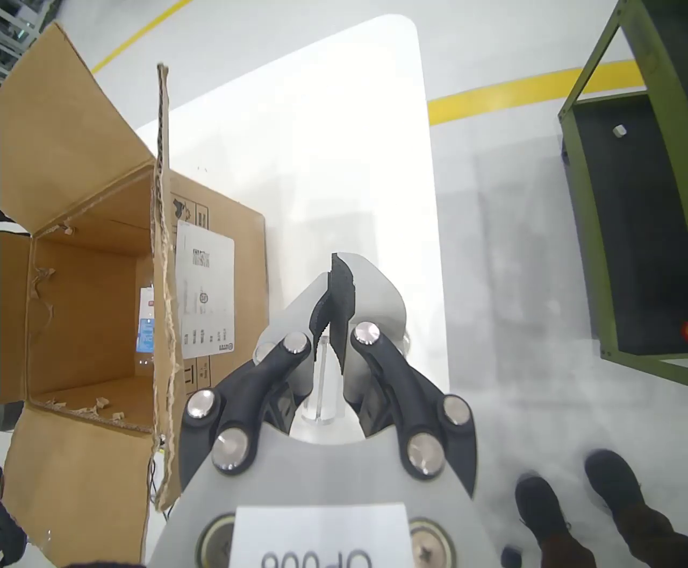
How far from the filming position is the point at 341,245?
0.322 metres

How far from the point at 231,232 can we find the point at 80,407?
0.267 meters

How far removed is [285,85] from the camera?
14.84 inches

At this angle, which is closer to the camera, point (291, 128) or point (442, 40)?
point (291, 128)

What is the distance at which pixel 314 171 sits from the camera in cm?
34.6

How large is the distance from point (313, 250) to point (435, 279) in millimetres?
155

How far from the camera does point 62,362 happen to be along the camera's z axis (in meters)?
0.354

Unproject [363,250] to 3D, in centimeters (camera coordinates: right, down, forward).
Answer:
(3.3, -2.7, 31.0)

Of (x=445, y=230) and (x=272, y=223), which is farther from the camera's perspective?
(x=445, y=230)

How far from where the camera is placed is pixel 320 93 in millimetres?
352

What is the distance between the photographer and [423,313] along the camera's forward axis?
0.277 meters

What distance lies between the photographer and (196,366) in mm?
238

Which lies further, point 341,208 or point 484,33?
point 484,33

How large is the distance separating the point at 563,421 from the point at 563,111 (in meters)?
0.874

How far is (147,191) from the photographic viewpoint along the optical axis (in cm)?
26.8

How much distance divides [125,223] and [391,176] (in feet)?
1.142

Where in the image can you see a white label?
(207,295)

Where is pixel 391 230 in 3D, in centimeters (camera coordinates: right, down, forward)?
(6.4, -4.9, 29.8)
